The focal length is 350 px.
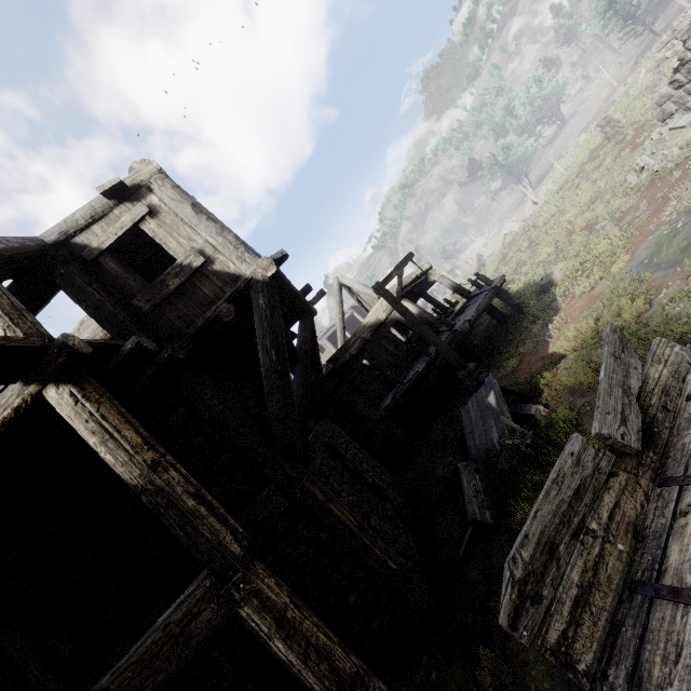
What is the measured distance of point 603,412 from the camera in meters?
2.88

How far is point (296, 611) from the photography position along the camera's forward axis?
3158mm

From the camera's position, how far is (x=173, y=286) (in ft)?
18.8

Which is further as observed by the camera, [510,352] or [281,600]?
[510,352]

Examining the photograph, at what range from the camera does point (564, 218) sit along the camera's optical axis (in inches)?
653

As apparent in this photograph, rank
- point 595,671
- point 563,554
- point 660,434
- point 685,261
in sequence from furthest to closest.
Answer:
point 685,261 → point 660,434 → point 563,554 → point 595,671

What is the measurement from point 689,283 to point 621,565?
587 centimetres

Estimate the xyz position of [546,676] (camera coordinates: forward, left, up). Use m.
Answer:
(2.99, -1.75, -2.87)

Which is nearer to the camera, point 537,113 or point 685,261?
point 685,261

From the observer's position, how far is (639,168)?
42.4 feet

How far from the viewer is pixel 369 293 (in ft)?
55.5

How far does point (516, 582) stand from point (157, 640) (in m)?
3.12

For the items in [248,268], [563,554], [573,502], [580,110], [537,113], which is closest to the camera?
[563,554]

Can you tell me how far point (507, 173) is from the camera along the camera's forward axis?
5422cm

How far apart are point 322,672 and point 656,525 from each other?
289 cm

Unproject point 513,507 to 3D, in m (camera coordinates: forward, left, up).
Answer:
(5.16, -2.51, -2.43)

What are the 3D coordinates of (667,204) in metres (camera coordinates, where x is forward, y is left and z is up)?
(9.06, -8.45, 3.70)

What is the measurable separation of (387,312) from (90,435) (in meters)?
13.7

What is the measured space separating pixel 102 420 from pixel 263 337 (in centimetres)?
265

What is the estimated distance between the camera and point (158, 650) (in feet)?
10.1

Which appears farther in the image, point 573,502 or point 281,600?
point 281,600

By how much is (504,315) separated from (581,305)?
6.40 meters

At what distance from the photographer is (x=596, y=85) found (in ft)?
239
